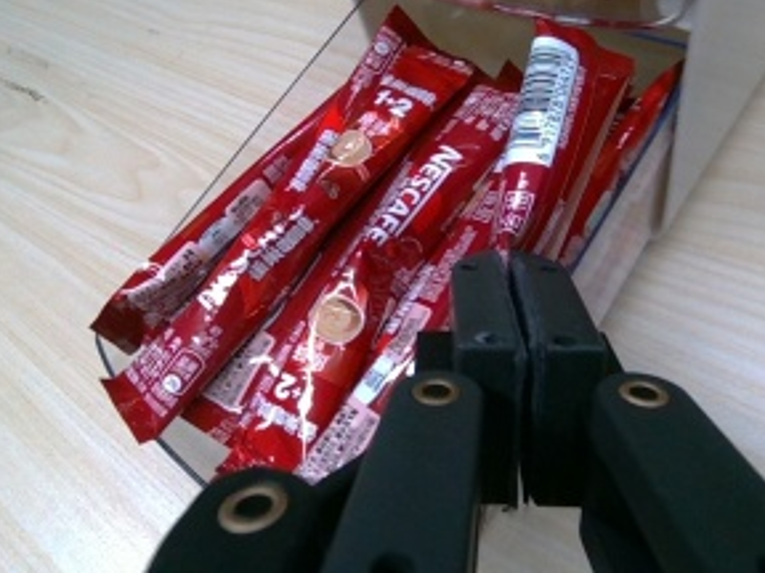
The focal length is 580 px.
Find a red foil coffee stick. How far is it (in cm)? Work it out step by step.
Pixel: (362, 141)
Endpoints: (122, 418), (434, 52)
Size in the image = √((434 − 122)² + (418 − 52)²) = 481 px
True size ≈ 14.9 cm
Depth = focal length × true size / size in the image = 580 × 14.9 / 481 = 18.0 cm
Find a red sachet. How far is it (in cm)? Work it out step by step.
Pixel: (155, 293)
Endpoints: (109, 341), (409, 21)
Size in the image = √((409 − 109)² + (341 − 21)²) = 439 px
True size ≈ 14.4 cm
Depth = focal length × true size / size in the image = 580 × 14.4 / 439 = 19.0 cm
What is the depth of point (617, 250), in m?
0.173
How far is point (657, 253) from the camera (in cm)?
22.2
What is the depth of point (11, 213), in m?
0.317
